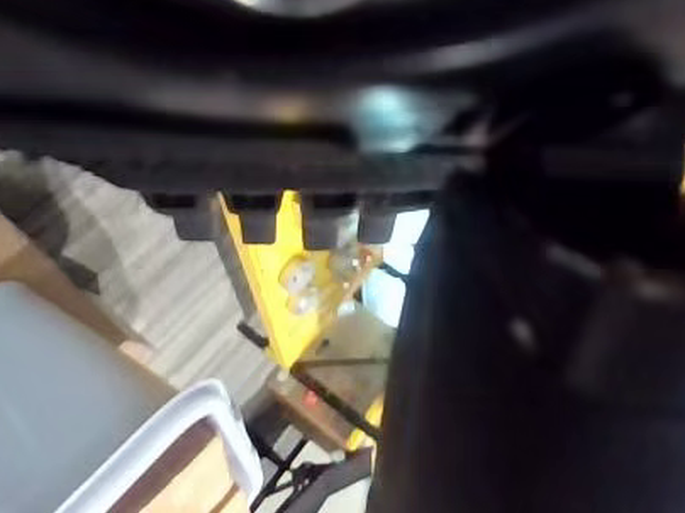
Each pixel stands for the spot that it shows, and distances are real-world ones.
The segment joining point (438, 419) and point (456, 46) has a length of 39 mm.
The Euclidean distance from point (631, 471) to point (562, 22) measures 42 mm.
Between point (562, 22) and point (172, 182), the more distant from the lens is point (172, 182).
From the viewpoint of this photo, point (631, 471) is 50 mm away.
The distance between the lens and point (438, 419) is 57 mm.
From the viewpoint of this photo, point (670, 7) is 48 mm away.
